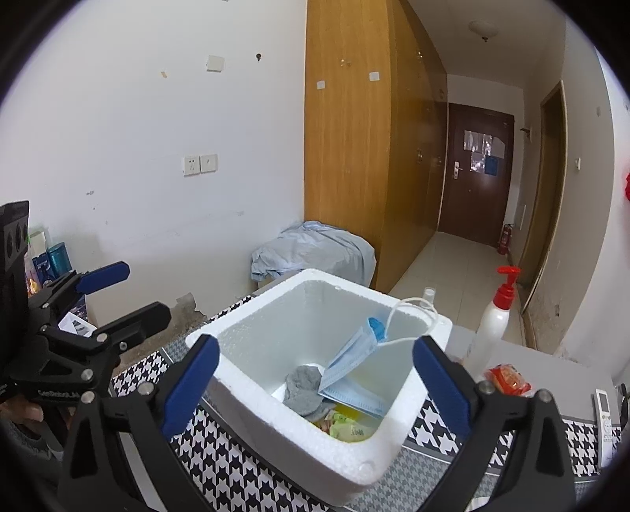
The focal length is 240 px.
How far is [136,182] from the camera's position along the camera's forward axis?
73.4cm

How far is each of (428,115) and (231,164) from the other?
182.0 centimetres

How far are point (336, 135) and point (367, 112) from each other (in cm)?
25.0

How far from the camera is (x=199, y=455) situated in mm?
202

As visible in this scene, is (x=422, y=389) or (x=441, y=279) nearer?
(x=422, y=389)

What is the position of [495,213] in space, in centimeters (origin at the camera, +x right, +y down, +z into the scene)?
(264.7, -80.9, 276.2)

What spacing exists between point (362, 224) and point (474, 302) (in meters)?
1.265

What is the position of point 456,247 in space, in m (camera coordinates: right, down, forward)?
(1.900, -0.277, 2.835)

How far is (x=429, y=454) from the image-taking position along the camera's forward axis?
207 millimetres

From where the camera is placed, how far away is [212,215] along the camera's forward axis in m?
1.098

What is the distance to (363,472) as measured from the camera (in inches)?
3.56

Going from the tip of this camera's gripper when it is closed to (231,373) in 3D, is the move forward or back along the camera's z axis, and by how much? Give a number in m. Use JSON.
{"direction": "forward", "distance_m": 0.021}

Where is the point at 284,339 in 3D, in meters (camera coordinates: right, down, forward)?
(-0.036, 0.081, 0.267)

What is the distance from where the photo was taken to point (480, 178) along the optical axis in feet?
8.937

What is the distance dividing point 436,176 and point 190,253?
9.162 ft

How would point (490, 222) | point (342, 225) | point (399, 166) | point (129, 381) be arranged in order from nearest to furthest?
1. point (129, 381)
2. point (399, 166)
3. point (342, 225)
4. point (490, 222)

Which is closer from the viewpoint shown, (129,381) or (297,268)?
(129,381)

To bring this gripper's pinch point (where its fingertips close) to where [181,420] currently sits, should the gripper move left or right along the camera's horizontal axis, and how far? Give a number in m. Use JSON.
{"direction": "left", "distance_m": 0.050}

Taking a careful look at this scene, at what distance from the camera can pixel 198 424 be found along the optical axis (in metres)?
0.244

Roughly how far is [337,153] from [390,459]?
4.878ft

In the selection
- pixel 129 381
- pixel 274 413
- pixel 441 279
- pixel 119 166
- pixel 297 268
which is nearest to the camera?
pixel 274 413

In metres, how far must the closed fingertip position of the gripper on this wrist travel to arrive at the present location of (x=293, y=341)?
0.167

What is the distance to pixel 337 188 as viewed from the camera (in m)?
1.447

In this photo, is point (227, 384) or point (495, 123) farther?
point (495, 123)

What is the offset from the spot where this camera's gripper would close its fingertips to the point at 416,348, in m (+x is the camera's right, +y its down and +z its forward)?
(0.047, 0.002, -0.025)

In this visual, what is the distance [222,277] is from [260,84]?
3.634 ft

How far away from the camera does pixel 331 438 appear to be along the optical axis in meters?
0.111
